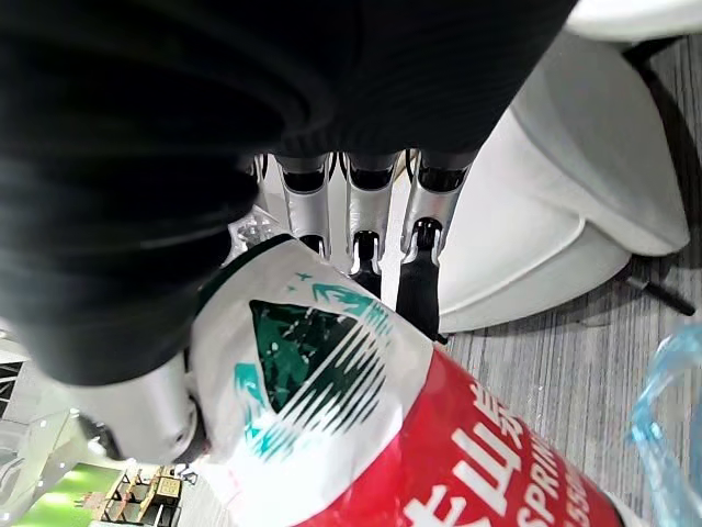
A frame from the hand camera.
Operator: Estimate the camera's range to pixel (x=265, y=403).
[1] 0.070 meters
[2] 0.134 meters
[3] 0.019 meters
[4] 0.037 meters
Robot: [1] 0.070 meters
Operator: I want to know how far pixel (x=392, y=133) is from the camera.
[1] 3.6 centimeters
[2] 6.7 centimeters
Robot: [2] 6.7 centimeters
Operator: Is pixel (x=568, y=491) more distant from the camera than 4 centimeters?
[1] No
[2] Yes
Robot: [2] Yes
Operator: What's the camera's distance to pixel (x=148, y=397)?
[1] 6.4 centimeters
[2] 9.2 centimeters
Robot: [1] 6.4 centimeters
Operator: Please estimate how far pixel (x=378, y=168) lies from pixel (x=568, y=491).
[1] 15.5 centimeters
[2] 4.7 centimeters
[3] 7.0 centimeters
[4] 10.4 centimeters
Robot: [4] 10.4 centimeters
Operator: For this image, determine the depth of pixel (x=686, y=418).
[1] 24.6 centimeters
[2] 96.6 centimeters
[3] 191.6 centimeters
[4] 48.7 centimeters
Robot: [4] 48.7 centimeters
